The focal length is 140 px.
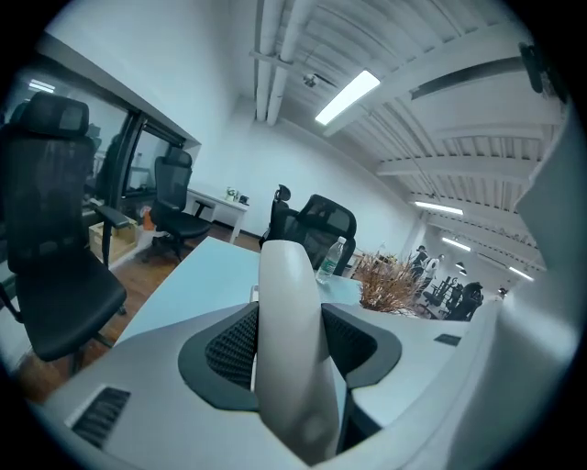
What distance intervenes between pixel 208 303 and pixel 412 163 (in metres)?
3.632

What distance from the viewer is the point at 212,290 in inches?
11.81

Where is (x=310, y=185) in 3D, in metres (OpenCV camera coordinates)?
(0.336, -0.971, 2.680)

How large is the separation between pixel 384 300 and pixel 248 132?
2959 mm

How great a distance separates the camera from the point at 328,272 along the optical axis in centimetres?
59.0

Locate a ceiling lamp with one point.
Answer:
[346,96]

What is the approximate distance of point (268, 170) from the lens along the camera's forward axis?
2.416m

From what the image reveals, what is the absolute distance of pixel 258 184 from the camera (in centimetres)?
242.3

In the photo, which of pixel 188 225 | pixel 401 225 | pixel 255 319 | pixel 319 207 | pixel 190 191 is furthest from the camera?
pixel 401 225

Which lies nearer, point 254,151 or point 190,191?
point 190,191

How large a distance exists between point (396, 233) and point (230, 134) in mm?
4764

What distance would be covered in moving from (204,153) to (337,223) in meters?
2.246

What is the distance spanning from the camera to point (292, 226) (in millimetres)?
678

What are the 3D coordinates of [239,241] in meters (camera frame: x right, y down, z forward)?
(-0.900, 0.129, 2.223)

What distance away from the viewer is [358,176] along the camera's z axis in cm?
288.8

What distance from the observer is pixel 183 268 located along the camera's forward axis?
1.025ft

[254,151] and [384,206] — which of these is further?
[384,206]

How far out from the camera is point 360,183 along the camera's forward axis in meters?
2.933
